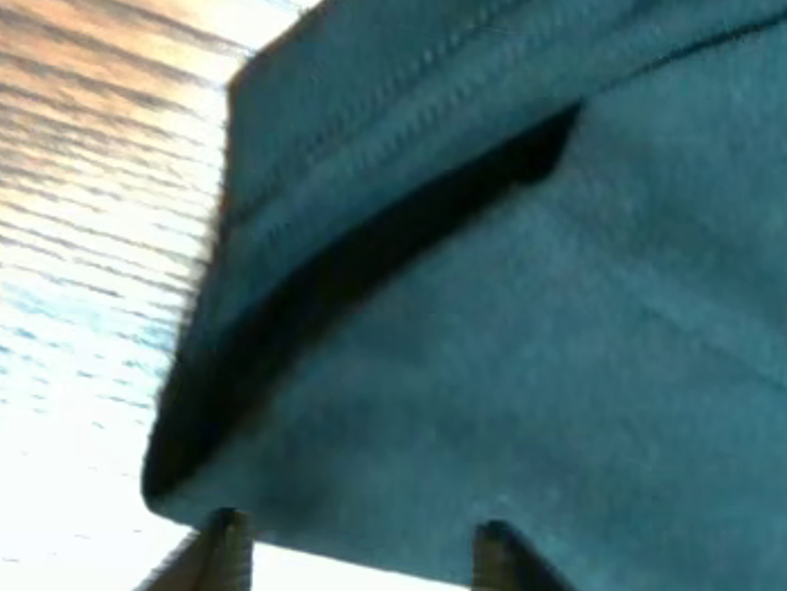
What's the sideways correction so the jaws line up with the grey garment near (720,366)? Report lengths in centimetres. Roughly is fine. Answer: The left/right gap between the gripper fingers and the grey garment measures 7 centimetres to the right.
How far is the grey garment in front of your fingers, counting only the gripper's forward direction? Report lengths in centimetres. Roughly is fine. Answer: Measured along the approach axis, the fingertips are short of the grey garment by 6 centimetres.
